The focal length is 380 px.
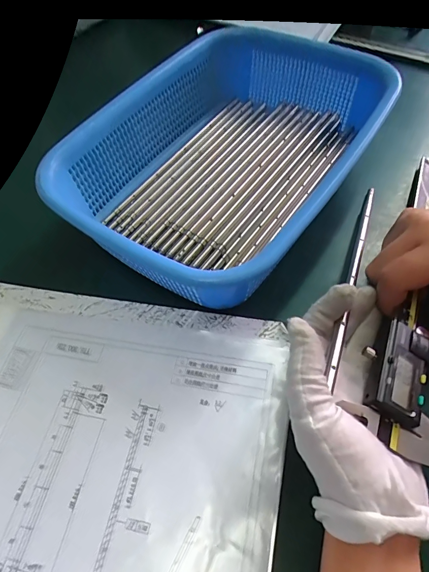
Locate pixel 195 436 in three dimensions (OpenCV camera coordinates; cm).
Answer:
(-1.2, 9.6, 23.9)

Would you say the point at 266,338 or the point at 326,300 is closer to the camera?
the point at 326,300

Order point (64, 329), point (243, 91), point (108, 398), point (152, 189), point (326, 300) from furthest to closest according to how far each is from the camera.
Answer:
point (243, 91) → point (152, 189) → point (64, 329) → point (108, 398) → point (326, 300)

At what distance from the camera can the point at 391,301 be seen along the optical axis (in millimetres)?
248

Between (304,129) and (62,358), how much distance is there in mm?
307

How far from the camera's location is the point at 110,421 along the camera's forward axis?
249 millimetres

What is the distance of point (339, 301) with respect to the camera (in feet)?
0.761

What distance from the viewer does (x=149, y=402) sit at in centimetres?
25.3

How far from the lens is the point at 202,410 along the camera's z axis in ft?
0.810

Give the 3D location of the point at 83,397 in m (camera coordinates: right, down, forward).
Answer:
(-0.091, 0.078, 0.259)

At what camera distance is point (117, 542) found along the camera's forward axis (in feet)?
0.695

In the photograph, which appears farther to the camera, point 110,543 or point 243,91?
point 243,91

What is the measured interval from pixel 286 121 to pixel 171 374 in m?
0.275

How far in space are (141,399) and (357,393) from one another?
138mm

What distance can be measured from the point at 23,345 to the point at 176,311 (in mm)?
118

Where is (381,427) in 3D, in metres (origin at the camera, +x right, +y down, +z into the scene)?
(0.090, 0.077, 0.203)

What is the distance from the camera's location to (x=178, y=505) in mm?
220

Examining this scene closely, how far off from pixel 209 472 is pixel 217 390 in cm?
5.0

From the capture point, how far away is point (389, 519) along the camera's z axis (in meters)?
0.164

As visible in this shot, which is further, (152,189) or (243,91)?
(243,91)

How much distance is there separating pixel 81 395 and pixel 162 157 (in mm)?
250

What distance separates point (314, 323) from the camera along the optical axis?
0.237 m

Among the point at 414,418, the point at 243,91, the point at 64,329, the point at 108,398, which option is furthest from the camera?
the point at 243,91
